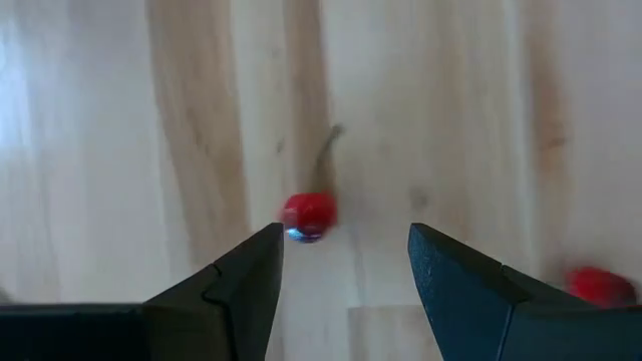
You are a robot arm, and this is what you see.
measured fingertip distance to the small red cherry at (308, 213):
0.042 metres
